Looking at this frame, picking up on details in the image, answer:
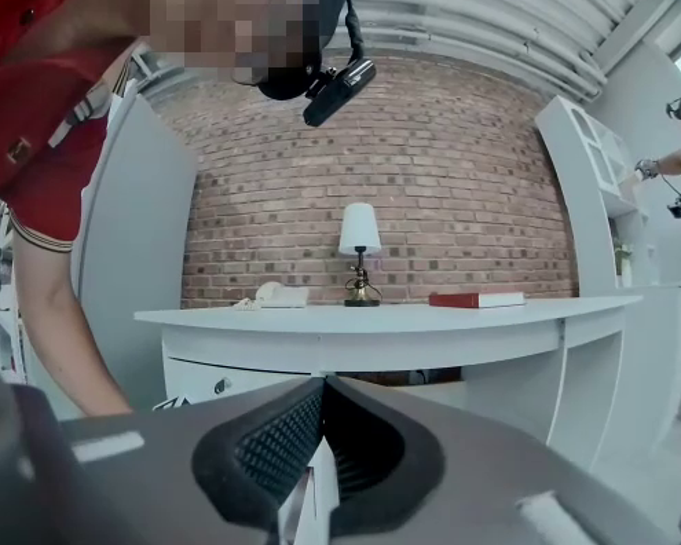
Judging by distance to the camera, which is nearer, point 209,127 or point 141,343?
point 141,343

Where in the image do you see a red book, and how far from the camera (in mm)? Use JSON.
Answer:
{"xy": [475, 297], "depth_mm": 452}

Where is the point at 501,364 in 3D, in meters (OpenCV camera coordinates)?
(0.486, 0.268, 0.507)

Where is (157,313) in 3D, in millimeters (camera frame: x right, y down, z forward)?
(-370, 80, 329)

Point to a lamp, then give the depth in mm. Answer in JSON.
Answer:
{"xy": [361, 251], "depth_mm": 772}

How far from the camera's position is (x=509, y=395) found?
0.442 m

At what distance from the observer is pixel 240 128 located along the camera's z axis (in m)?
1.015

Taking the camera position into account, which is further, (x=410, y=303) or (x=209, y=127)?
(x=209, y=127)

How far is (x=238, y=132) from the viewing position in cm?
101.1

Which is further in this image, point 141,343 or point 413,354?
point 141,343

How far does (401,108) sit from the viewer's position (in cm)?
101.6

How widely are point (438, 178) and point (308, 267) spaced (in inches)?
30.72

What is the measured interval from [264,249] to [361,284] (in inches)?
18.69

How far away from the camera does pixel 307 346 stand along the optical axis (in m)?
0.331

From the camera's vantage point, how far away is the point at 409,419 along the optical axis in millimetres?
66

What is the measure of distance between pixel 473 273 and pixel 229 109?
67.21 inches

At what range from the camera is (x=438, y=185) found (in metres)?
0.952

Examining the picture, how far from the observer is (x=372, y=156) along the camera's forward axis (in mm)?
974

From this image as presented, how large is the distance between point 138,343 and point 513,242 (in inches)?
68.24
